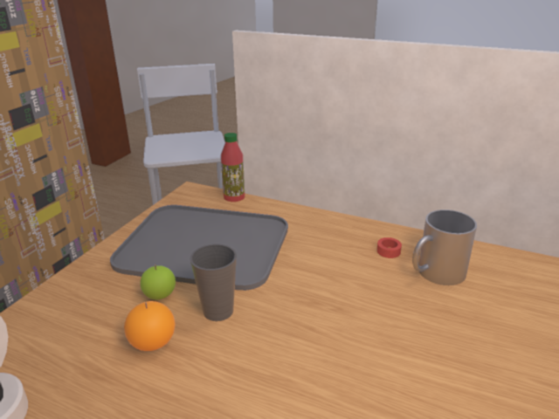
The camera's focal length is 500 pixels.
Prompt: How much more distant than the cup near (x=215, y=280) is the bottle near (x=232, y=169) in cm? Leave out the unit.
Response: 37.6

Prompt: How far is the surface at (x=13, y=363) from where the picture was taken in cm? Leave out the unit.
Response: 74.0

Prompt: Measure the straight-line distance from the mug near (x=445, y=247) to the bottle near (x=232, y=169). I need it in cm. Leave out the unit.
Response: 51.2

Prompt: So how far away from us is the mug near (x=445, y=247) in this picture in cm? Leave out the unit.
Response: 85.7

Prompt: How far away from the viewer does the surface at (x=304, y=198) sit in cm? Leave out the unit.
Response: 151.9

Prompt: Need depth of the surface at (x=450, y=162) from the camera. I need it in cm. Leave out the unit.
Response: 127.9

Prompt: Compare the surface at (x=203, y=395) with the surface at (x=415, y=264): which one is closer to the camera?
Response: surface at (x=203, y=395)

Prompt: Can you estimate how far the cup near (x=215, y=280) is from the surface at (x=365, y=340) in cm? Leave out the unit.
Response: 25.2

